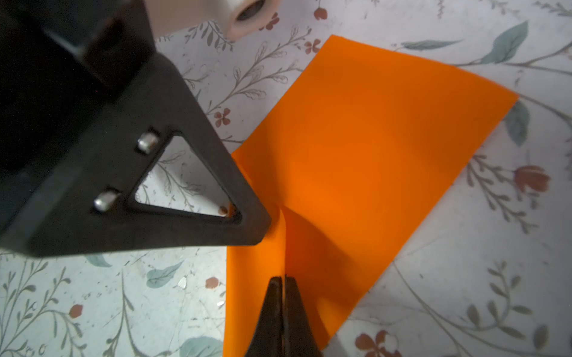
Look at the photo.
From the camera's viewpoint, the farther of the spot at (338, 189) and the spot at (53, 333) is the spot at (53, 333).
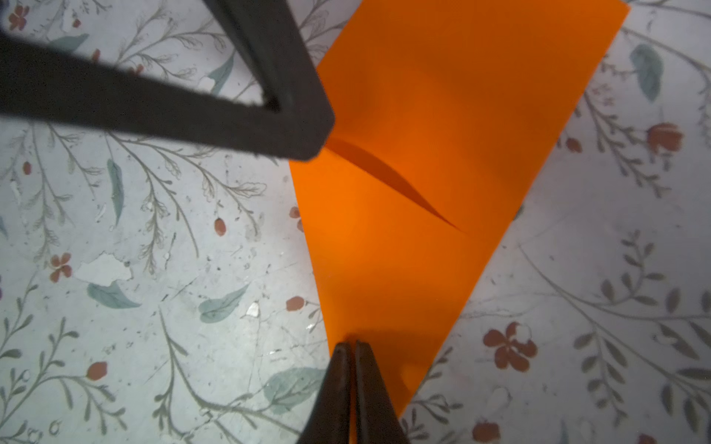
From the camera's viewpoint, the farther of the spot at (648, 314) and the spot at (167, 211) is the spot at (167, 211).
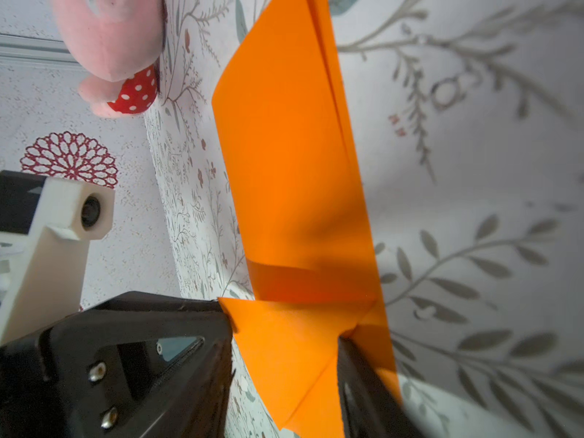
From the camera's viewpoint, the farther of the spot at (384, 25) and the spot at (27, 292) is the spot at (27, 292).
